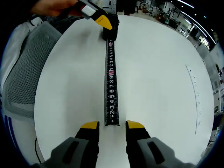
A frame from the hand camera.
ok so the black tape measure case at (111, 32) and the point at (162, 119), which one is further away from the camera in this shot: The black tape measure case at (111, 32)
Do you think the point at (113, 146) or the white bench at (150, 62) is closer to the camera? The point at (113, 146)
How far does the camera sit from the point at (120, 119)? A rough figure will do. Around 0.14 m
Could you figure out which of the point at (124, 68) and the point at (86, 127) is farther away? The point at (124, 68)
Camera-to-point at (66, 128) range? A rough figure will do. Around 0.12 m
